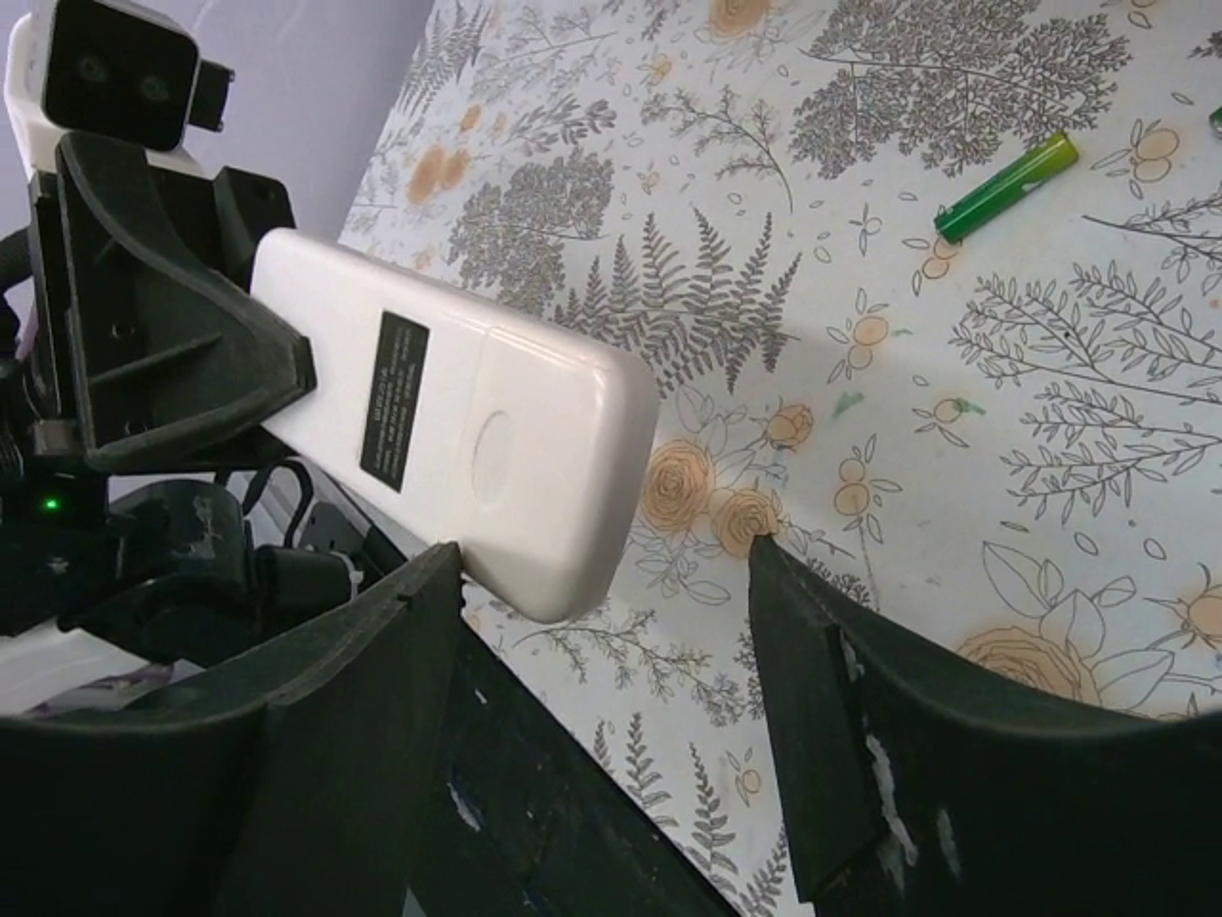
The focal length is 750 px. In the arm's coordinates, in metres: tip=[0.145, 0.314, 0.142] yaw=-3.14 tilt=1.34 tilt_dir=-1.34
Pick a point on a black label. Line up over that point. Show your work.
Black label: at (401, 339)
Spot straight below the gripper: (604, 563)
Error right in the image ≈ -0.026 m
Error up in the image ≈ 0.046 m
Image right, in the arm's axes = (cos(yaw), sin(yaw)) = (cos(-3.14), sin(-3.14)) = (-1.000, -0.002)
Image up, in the arm's axes = (-sin(yaw), cos(yaw)) = (0.002, -1.000)
Move = error right * image right + error up * image up = -0.026 * (-1.000, -0.002) + 0.046 * (0.002, -1.000) = (0.026, -0.046) m
Goal = tip + move = (0.145, 0.314) + (0.026, -0.046) = (0.171, 0.268) m
Length of the move = sqrt(0.026^2 + (-0.046)^2) = 0.053 m
Lined up before the move (within 0.02 m)? 0.053 >= 0.02, so no
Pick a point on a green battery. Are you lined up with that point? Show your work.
Green battery: at (1054, 153)
Spot straight below the gripper: (604, 563)
Error right in the image ≈ 0.075 m
Error up in the image ≈ 0.135 m
Image right, in the arm's axes = (cos(yaw), sin(yaw)) = (cos(-3.14), sin(-3.14)) = (-1.000, -0.002)
Image up, in the arm's axes = (-sin(yaw), cos(yaw)) = (0.002, -1.000)
Move = error right * image right + error up * image up = 0.075 * (-1.000, -0.002) + 0.135 * (0.002, -1.000) = (-0.075, -0.135) m
Goal = tip + move = (0.145, 0.314) + (-0.075, -0.135) = (0.070, 0.179) m
Length of the move = sqrt((-0.075)^2 + (-0.135)^2) = 0.154 m
Lined up (within 0.02 m)? 0.154 >= 0.02, so no
